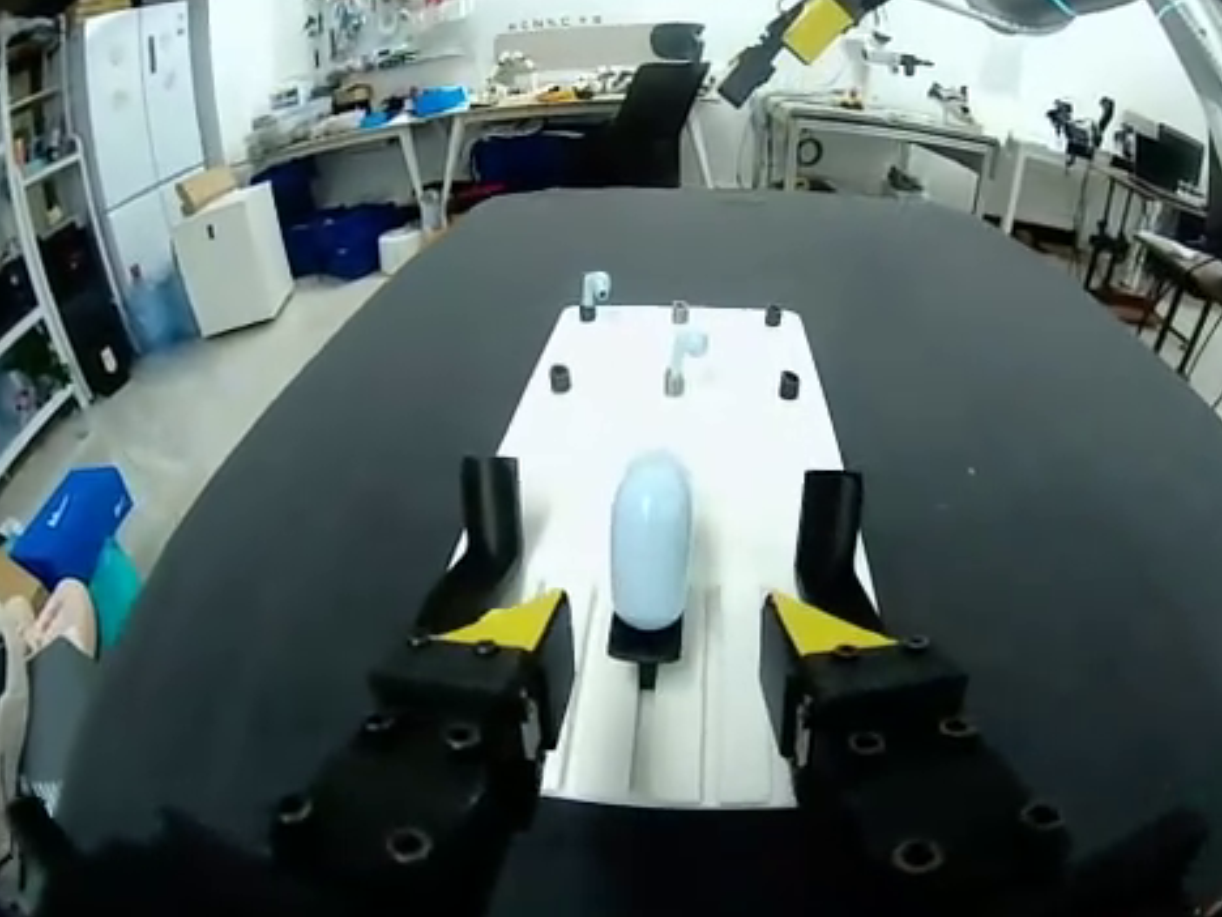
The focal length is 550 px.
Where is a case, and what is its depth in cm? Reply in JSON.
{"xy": [654, 534], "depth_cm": 14.3}
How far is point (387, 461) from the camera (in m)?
0.252
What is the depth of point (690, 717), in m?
0.146
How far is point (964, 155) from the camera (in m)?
2.231
